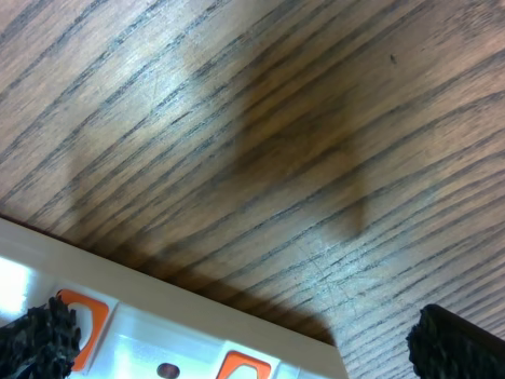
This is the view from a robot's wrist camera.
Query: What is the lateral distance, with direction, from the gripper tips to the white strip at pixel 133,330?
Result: Centering the tool tip on the white strip at pixel 133,330 calls for a sideways translation of 3.4 centimetres left.
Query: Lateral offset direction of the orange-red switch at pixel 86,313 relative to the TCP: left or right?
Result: The lateral correction needed for the orange-red switch at pixel 86,313 is to the left.
